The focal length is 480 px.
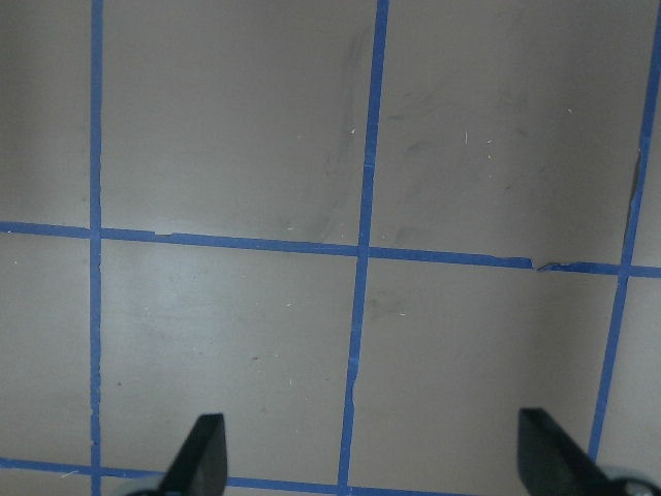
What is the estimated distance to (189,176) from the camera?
42.7cm

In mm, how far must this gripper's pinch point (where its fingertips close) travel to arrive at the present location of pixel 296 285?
285

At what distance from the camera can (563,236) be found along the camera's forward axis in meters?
0.430

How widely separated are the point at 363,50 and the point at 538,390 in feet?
1.147

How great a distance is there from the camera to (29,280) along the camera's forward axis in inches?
17.46

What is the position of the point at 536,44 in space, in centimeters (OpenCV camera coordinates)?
(17.3, -17.4, 40.5)

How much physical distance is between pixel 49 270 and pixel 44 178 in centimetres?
8.4

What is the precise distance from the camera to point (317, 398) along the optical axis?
1.500ft

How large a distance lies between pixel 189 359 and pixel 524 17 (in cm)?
42.4

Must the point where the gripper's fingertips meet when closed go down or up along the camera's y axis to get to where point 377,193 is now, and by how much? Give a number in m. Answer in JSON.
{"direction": "up", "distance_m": 0.108}

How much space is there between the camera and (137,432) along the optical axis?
1.528 ft

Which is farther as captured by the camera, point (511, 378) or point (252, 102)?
point (511, 378)

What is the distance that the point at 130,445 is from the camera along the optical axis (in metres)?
0.468

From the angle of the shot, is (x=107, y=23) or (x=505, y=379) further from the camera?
(x=505, y=379)

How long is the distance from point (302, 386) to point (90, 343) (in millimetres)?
204

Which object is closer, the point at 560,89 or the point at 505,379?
the point at 560,89

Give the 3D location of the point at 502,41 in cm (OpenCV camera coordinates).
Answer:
(14.4, -17.6, 40.5)

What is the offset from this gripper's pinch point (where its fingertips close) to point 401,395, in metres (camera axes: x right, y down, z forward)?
(0.054, 0.080, 0.296)

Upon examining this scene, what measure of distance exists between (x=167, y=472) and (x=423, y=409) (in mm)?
380

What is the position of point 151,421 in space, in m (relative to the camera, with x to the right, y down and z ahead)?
(-0.175, 0.166, 0.464)

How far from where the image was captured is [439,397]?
0.456 m

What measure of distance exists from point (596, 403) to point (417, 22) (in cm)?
38.6

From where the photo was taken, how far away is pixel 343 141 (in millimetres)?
420

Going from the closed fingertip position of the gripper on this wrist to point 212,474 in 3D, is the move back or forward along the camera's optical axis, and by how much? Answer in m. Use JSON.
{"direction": "back", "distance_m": 0.030}

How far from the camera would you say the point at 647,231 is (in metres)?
0.428
